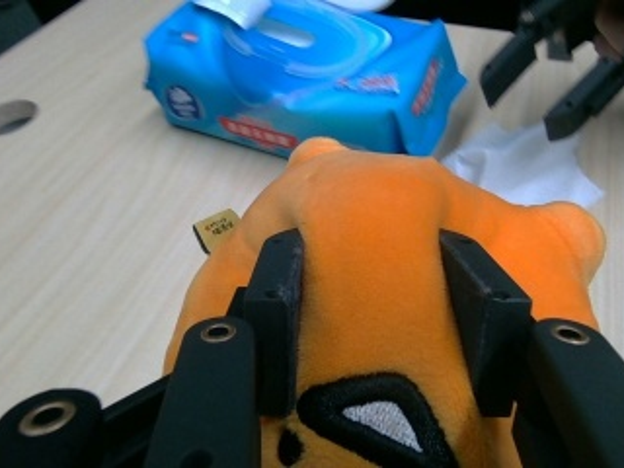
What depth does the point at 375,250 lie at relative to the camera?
0.088 meters

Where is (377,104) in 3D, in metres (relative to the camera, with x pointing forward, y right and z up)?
(0.241, 0.038, 0.074)

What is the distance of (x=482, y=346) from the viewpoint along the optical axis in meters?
0.073

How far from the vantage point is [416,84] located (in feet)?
0.832

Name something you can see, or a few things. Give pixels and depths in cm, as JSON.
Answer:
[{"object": "soft orange plush toy", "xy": [375, 254], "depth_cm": 8.8}]

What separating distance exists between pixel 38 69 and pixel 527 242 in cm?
46.4

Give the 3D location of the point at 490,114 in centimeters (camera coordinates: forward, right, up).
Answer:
(32.5, 14.0, 9.4)

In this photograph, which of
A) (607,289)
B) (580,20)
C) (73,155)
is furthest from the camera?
(73,155)

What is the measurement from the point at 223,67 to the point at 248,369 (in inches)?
10.03

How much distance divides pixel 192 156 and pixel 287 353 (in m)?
0.271

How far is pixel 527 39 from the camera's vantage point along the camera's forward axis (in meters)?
0.253

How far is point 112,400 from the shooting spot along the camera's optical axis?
0.212 metres

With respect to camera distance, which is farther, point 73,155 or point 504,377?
point 73,155

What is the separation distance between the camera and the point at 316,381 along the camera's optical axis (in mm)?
81

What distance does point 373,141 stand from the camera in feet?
0.829

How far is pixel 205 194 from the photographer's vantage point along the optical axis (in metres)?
0.293

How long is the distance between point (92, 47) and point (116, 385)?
356mm

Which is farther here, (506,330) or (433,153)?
(433,153)
